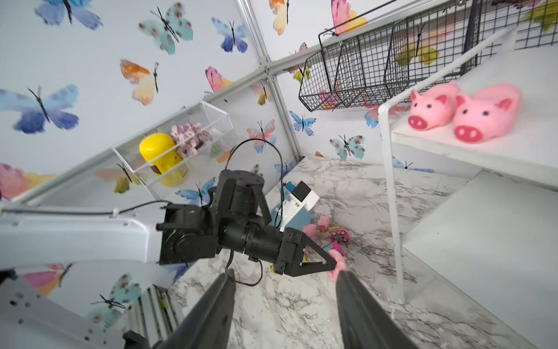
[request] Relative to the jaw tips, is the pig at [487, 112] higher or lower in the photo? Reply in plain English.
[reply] The pig at [487, 112] is higher in the photo.
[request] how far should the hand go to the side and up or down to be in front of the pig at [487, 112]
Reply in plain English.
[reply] Getting the TCP in line with the pig at [487, 112] takes 139 millimeters right and 64 millimeters up.
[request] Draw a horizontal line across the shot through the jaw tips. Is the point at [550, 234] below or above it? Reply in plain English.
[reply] The point at [550, 234] appears above the jaw tips in the shot.
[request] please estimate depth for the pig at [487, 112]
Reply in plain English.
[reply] The distance from the camera to the pig at [487, 112] comes out to 132 millimeters.
